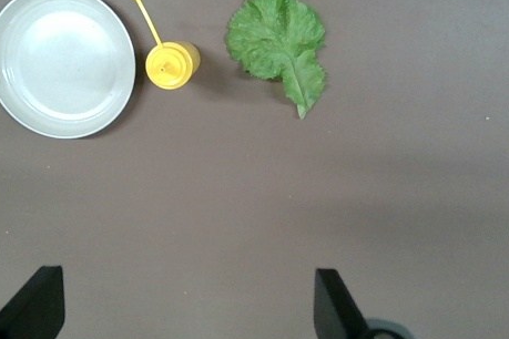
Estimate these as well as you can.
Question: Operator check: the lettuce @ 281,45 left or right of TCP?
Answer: Right

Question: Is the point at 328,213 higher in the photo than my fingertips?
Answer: Yes

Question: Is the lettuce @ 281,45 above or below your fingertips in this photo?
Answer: Above

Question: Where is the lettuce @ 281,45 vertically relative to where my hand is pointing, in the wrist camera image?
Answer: 4.4 in up

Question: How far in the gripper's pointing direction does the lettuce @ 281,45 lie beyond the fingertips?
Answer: 15.8 in

